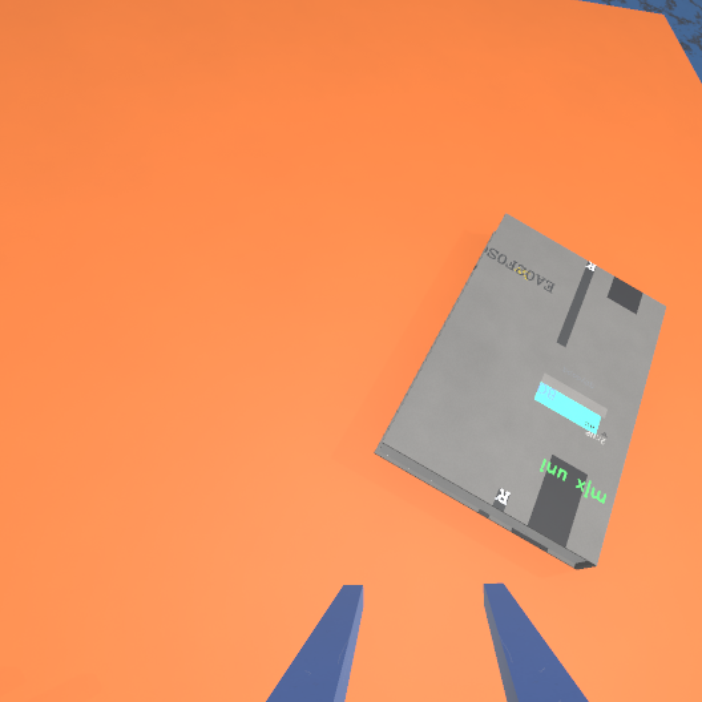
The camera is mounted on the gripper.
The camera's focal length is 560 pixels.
Q1. up or down, end-effector frame, gripper line to the book at 532,394, how far
A rough figure will do.
A1. Up by 46 millimeters

Q2. Let me know if the surface at 9,475 or the surface at 75,47 is nearer to the fingertips.
A2. The surface at 9,475

Q3. Which way is the book at 532,394 from the gripper, left or right?
A3. Right

Q4. The surface at 189,0 on the left side of the tool? Answer yes or no.
A4. Yes

